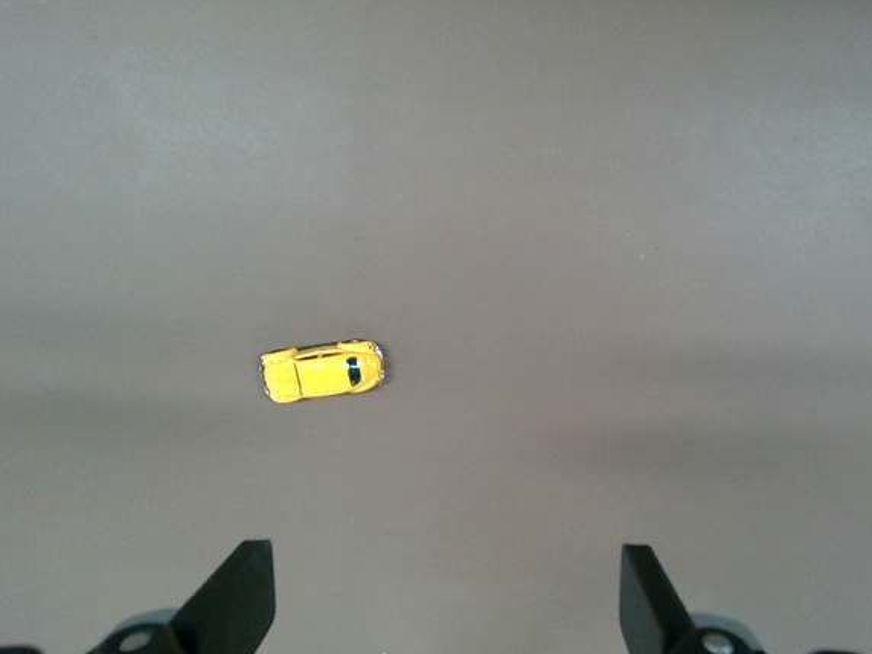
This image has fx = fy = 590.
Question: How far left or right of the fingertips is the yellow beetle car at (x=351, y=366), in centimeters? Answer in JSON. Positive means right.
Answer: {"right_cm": -10.7}

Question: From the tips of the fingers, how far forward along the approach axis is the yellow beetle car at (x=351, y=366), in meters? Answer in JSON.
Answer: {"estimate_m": 0.351}

